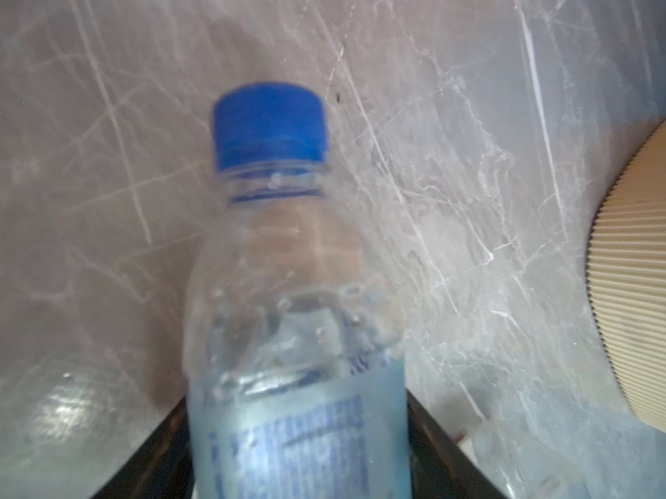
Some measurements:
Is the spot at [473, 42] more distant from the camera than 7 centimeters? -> yes
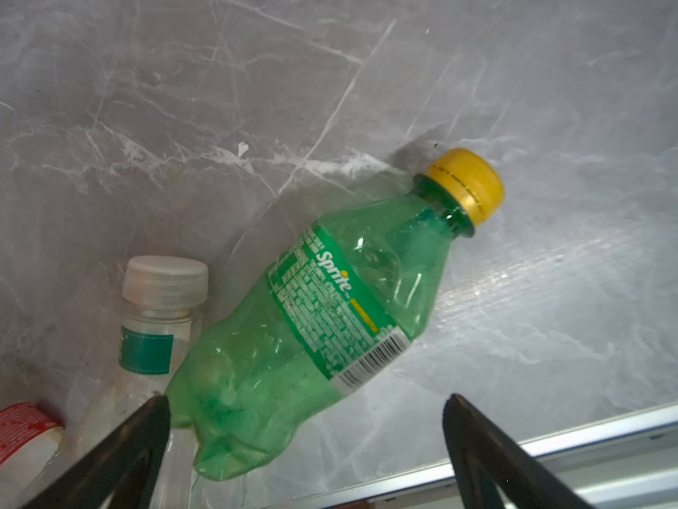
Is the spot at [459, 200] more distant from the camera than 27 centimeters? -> no
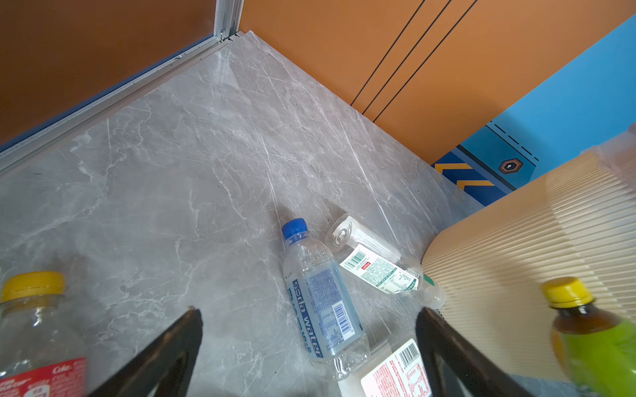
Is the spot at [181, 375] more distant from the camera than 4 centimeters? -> yes
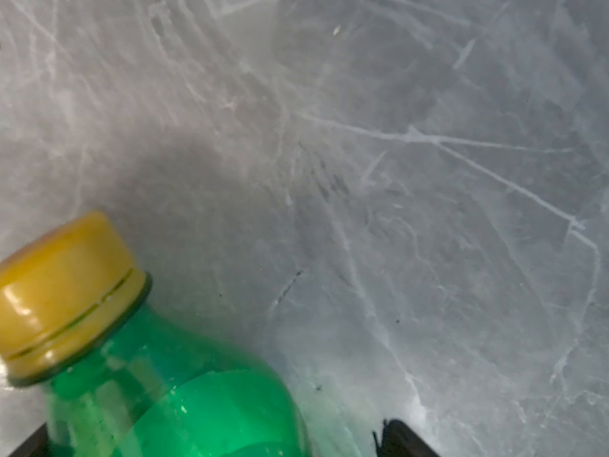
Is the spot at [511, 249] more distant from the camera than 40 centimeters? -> no
